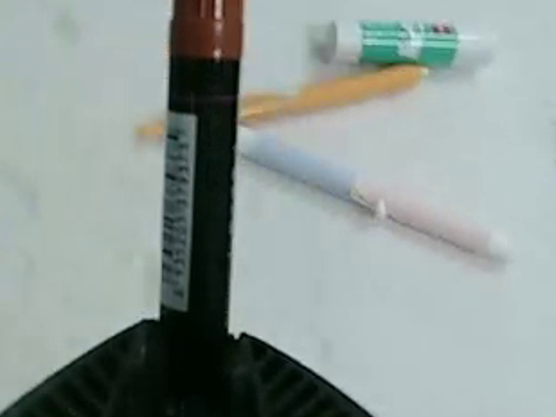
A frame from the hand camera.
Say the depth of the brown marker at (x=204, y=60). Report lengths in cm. In this image, the depth of the brown marker at (x=204, y=60) is roughly 10.9 cm.
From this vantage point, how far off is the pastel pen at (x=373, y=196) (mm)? The depth of the pastel pen at (x=373, y=196) is 367 mm.
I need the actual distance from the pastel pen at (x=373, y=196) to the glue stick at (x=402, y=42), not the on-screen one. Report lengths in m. The vector from the pastel pen at (x=373, y=196) to the glue stick at (x=402, y=42) has a length of 0.078 m.
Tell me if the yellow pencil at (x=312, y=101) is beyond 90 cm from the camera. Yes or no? No
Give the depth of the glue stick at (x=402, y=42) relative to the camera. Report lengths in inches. The distance between the lens and the glue stick at (x=402, y=42) is 15.3 in.
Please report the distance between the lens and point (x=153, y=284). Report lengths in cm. Point (x=153, y=284) is at a depth of 33.7 cm.
